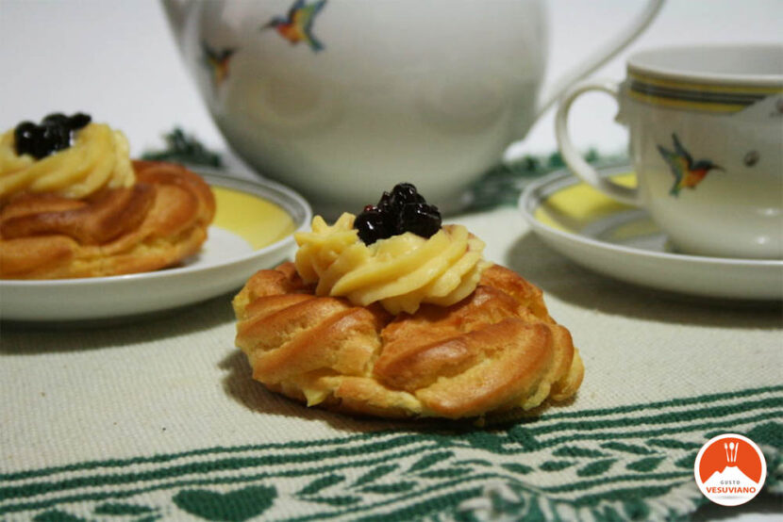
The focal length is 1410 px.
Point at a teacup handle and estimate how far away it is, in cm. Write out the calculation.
Pixel: (576, 156)
Endpoints: (571, 88), (613, 199)
Apparent span = sqrt((613 - 571)**2 + (199 - 88)**2) = 119 px
Actual span ~ 4.3 cm
Depth = focal length * actual span / apparent span = 1410 * 4.3 / 119 = 50.9 cm
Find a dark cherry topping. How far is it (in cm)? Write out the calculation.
Pixel: (397, 216)
Endpoints: (354, 224), (437, 207)
Apparent span = sqrt((437 - 354)**2 + (224 - 207)**2) = 85 px
Actual span ~ 2.3 cm
Depth = focal length * actual span / apparent span = 1410 * 2.3 / 85 = 38.2 cm
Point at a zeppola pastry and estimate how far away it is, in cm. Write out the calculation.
Pixel: (401, 322)
Endpoints: (240, 294), (576, 350)
Apparent span = sqrt((576 - 240)**2 + (350 - 294)**2) = 341 px
Actual span ~ 9.0 cm
Depth = focal length * actual span / apparent span = 1410 * 9.0 / 341 = 37.2 cm
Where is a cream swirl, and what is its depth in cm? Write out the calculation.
Pixel: (391, 266)
Endpoints: (296, 258), (481, 271)
Apparent span = sqrt((481 - 296)**2 + (271 - 258)**2) = 185 px
Actual span ~ 5.0 cm
Depth = focal length * actual span / apparent span = 1410 * 5.0 / 185 = 38.1 cm
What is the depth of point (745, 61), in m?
0.487
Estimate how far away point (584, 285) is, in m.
0.468
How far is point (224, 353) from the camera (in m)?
0.409
